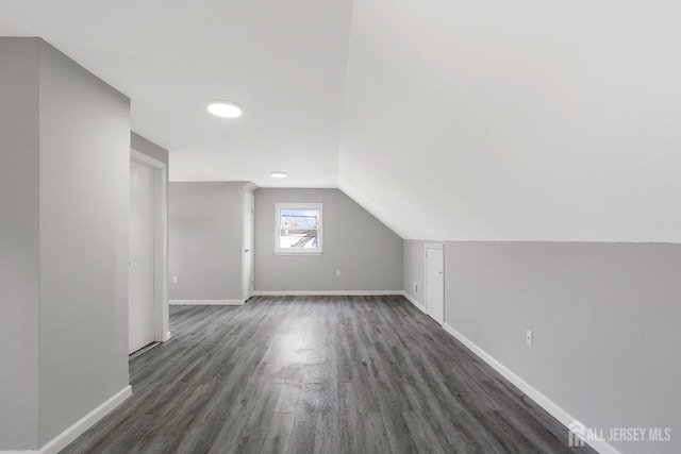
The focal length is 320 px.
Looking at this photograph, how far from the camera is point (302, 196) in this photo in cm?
646

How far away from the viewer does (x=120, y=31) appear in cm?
155

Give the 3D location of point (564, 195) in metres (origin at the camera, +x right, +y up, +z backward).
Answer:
(1.09, 0.16, -1.54)

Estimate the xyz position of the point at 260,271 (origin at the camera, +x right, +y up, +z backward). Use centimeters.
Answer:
(-161, -90, -637)

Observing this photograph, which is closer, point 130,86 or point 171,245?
point 130,86

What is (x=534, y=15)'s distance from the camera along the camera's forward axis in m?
0.93

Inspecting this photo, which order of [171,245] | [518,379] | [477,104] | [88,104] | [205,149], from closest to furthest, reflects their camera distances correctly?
[477,104]
[88,104]
[518,379]
[205,149]
[171,245]

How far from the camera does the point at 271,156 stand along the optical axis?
3879 millimetres

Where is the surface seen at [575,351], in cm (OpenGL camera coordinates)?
(139, -74, -188)

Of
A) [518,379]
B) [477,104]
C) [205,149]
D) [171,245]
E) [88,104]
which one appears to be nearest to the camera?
[477,104]

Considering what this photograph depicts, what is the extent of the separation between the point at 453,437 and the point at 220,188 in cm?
506

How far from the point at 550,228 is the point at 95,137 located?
2.90 meters

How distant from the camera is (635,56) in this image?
84cm

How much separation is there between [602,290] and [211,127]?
3083 mm

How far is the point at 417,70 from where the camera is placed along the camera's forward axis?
148 cm

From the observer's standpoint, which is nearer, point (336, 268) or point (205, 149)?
point (205, 149)

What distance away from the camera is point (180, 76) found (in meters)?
1.96

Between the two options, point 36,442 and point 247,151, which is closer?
point 36,442

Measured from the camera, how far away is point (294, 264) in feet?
21.0

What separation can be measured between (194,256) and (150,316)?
227 cm

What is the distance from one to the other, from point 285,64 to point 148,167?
7.79 ft

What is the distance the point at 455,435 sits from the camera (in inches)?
73.3

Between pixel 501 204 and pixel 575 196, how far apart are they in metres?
0.59
